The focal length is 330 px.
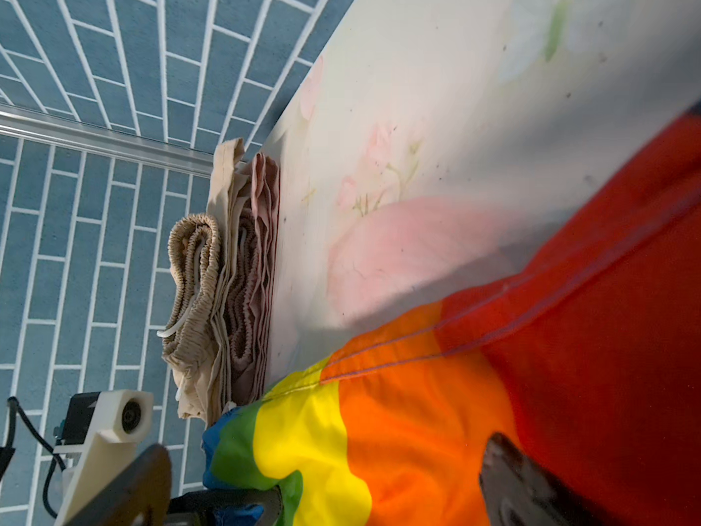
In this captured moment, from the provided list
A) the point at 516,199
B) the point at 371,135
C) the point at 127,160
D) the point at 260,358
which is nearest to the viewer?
the point at 516,199

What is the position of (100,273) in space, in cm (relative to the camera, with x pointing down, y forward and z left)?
(1.7, 50.7, 40.6)

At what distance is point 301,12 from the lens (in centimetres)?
28.3

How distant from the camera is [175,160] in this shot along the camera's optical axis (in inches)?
21.56

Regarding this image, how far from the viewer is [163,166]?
559 mm

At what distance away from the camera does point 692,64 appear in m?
0.078

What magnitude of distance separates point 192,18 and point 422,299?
317 millimetres

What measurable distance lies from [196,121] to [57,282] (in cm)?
32.0

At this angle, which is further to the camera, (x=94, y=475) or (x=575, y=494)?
(x=94, y=475)

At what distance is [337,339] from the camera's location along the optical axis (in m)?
0.203

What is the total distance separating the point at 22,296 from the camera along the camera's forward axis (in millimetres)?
457

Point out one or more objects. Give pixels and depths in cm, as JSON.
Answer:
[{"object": "beige shorts", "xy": [192, 264], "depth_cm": 33.3}, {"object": "pink shorts", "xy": [253, 264], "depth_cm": 34.7}]

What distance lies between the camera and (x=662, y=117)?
8.1 centimetres

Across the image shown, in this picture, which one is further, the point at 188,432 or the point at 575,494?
the point at 188,432

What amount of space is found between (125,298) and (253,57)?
417 mm

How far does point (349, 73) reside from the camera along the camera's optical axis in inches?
9.02

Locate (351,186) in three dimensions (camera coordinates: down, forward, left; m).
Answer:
(-0.044, 0.209, 0.000)

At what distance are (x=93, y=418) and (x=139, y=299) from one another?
400 mm
